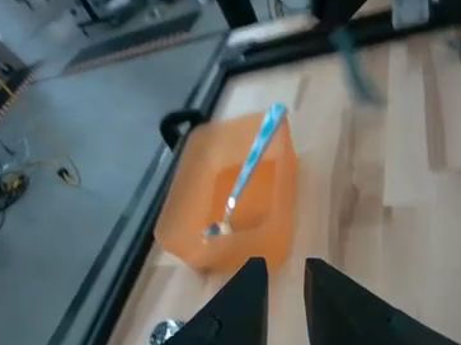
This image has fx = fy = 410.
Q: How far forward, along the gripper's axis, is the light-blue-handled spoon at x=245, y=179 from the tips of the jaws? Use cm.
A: 34.4 centimetres.
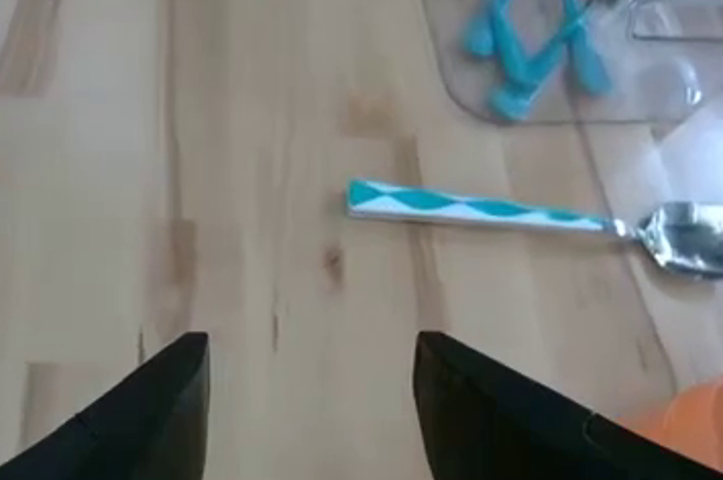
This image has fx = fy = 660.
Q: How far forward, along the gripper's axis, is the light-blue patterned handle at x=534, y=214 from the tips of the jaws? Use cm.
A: 19.4 centimetres.
